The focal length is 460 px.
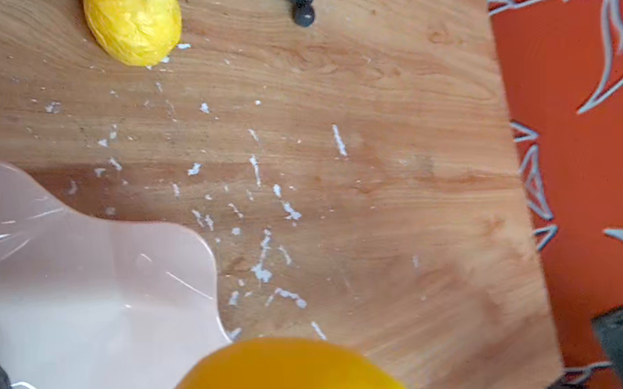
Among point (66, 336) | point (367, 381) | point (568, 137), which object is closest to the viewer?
point (367, 381)

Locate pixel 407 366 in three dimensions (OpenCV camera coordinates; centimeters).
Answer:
(8.7, 14.8, 42.5)

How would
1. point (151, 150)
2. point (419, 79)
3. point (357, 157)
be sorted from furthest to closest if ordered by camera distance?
1. point (419, 79)
2. point (357, 157)
3. point (151, 150)

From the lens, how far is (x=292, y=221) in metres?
0.36

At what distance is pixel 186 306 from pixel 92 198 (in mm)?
85

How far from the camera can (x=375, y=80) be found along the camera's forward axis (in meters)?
0.48

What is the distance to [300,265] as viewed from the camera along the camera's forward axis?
1.178 feet

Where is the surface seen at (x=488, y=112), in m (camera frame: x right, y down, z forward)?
(0.235, -0.102, 0.646)

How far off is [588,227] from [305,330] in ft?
1.74

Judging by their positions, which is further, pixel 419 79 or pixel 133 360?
pixel 419 79

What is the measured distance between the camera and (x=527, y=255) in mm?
645

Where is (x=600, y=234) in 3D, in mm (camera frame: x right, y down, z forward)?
(406, 55, 686)

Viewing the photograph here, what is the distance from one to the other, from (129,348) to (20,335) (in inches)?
2.05

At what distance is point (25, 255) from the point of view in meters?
0.20

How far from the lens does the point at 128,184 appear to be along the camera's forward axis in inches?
10.81

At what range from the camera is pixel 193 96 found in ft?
1.05

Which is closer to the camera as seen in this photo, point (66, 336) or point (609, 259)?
point (66, 336)

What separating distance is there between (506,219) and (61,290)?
0.56 m

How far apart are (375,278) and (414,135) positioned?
6.57 inches

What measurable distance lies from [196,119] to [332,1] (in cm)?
20.9

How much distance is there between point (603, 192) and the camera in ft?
2.24

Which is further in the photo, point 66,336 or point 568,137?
point 568,137

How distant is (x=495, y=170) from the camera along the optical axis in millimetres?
629
